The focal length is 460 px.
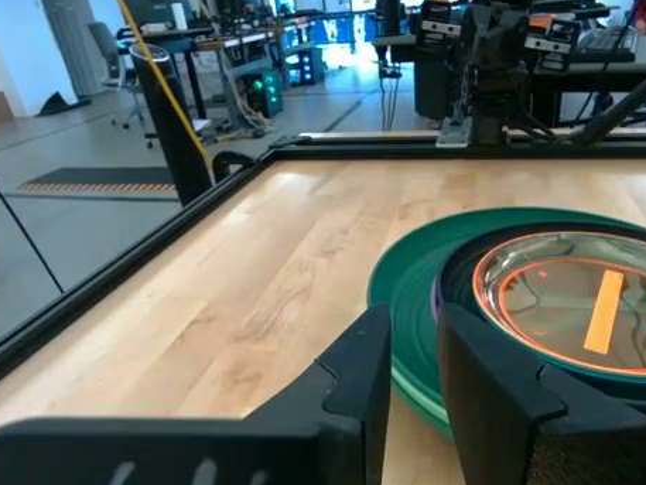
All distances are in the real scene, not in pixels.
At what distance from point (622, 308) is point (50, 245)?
3125 mm

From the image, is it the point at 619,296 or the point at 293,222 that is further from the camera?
the point at 293,222

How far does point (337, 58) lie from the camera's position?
6095 mm

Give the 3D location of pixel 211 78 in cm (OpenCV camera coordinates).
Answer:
(-122.6, -182.3, 526.8)

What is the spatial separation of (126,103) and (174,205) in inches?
153.72

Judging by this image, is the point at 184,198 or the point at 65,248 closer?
the point at 184,198

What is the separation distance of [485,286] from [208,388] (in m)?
0.21

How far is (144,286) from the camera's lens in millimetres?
484

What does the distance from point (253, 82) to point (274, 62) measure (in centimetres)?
67.5

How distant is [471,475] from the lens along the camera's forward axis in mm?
79

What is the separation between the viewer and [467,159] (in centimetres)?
71.3

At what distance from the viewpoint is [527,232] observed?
337 mm

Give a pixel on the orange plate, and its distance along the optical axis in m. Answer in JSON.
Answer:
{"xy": [598, 306], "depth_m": 0.269}

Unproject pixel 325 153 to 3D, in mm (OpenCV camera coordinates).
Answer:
(7, -152, 791)

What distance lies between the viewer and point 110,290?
0.48 metres

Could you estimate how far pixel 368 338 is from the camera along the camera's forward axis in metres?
0.08

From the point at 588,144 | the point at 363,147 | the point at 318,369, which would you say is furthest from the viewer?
the point at 363,147

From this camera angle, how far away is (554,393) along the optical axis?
2.38 inches
